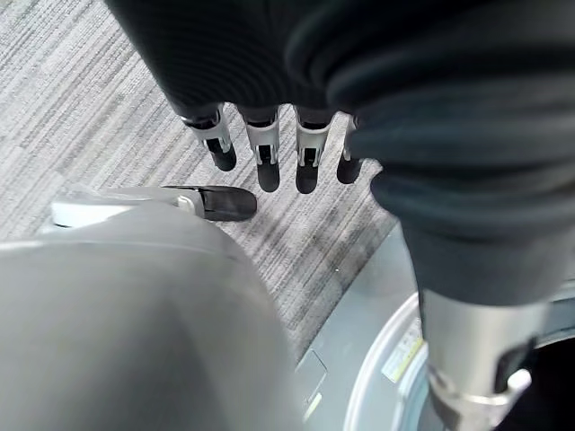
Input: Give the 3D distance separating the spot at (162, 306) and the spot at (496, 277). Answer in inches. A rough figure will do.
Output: 5in
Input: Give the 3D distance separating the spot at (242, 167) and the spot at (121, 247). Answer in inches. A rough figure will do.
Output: 16in
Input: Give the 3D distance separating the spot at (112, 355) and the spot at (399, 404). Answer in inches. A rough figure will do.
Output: 13in
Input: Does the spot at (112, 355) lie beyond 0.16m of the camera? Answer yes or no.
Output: no
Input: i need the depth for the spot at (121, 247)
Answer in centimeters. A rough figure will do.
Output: 15cm
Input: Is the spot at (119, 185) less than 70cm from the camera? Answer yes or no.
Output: yes
